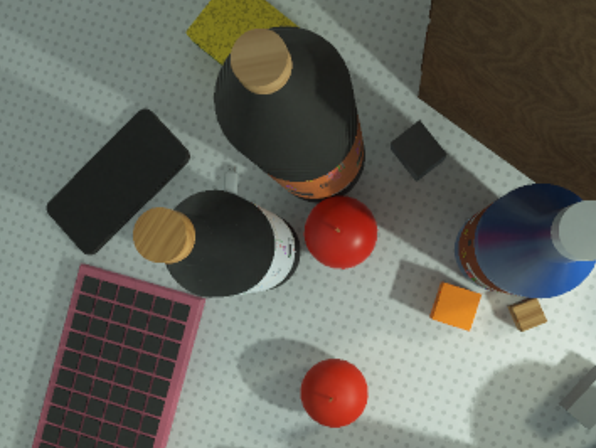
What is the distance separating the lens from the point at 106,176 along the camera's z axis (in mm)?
685

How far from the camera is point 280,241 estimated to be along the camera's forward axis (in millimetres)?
540

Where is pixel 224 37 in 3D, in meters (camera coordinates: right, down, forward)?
(-0.069, -0.175, 0.662)

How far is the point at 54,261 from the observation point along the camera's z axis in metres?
0.695

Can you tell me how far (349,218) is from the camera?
1.967 ft

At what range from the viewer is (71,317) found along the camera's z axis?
674 mm

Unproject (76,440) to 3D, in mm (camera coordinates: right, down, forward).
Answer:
(-217, 212, 664)

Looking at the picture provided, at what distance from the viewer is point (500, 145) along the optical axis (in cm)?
60.8

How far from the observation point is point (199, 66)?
68.9 centimetres

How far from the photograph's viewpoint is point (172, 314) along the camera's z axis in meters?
0.658

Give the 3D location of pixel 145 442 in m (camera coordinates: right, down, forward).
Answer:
(-0.147, 0.210, 0.653)

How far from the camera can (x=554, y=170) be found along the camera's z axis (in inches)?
22.22
